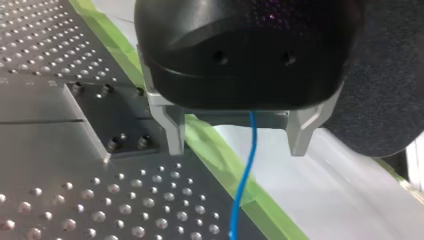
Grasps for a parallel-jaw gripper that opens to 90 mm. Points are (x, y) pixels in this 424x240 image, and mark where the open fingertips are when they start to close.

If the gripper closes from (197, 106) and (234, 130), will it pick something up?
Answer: No

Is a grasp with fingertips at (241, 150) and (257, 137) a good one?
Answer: No

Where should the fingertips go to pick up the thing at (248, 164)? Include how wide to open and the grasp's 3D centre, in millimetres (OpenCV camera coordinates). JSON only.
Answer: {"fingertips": [[237, 154], [258, 165]], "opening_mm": 28, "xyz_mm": [38, 35, 349]}

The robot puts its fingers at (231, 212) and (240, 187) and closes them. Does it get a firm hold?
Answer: No

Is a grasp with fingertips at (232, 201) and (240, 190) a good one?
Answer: No

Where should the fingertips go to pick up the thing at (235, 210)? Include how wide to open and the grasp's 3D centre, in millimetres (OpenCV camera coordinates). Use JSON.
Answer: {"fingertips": [[224, 190], [248, 203]], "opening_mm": 27, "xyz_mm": [20, 64, 287]}

